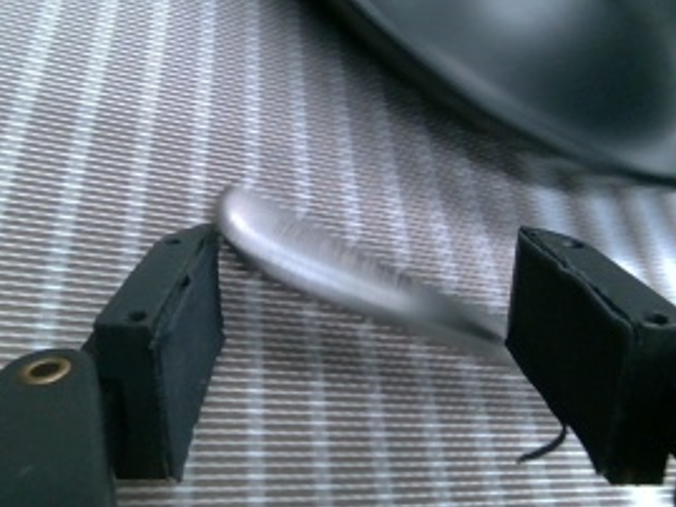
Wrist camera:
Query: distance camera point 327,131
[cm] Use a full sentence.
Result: Point 327,131 sits 14.6 centimeters from the camera.
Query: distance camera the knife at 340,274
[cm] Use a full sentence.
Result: The knife at 340,274 sits 12.2 centimeters from the camera.
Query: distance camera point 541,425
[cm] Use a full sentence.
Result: Point 541,425 sits 12.9 centimeters from the camera.
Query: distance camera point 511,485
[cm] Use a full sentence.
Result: Point 511,485 sits 11.8 centimeters from the camera.
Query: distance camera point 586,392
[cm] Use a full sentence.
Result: Point 586,392 sits 8.1 centimeters from the camera.
